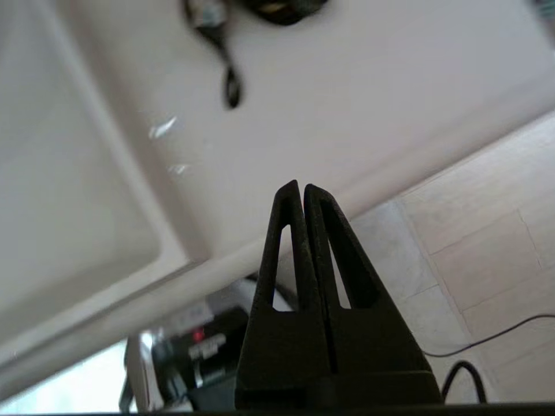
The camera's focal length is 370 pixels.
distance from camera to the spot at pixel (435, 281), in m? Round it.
It's 1.24m away.
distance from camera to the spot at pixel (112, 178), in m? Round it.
It's 0.42m away.
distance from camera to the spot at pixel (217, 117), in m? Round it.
It's 0.38m away.
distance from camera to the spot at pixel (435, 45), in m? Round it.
It's 0.35m away.
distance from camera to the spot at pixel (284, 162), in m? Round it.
It's 0.37m away.
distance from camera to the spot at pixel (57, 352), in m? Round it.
It's 0.38m away.
